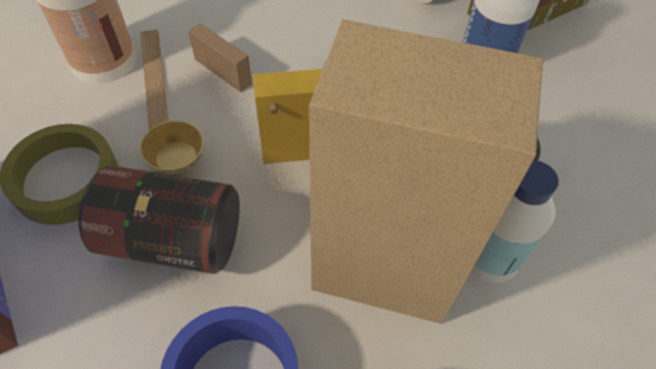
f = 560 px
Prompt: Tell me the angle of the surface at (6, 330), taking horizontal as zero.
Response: 90 degrees.

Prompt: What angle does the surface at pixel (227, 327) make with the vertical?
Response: 0 degrees.

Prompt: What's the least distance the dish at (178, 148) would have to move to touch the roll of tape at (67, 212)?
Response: 2.5cm.

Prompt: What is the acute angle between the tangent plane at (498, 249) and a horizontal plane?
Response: 90 degrees.

